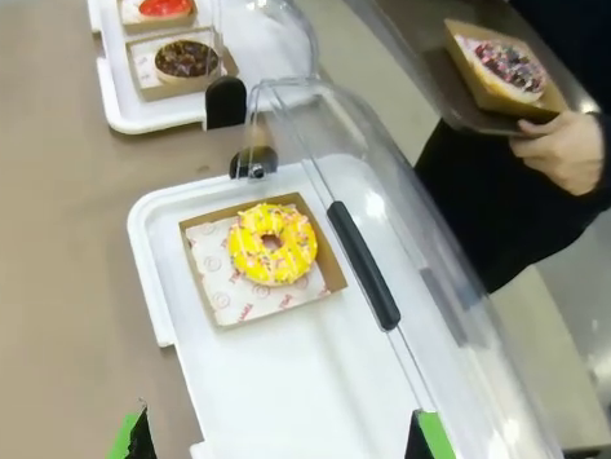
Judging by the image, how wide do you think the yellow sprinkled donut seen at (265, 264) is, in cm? 9.2
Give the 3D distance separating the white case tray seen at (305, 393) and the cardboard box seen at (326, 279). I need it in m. 0.123
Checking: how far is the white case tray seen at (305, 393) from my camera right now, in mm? 450
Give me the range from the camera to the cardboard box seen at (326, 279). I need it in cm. 49.5
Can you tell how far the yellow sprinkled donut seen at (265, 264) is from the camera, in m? 0.480
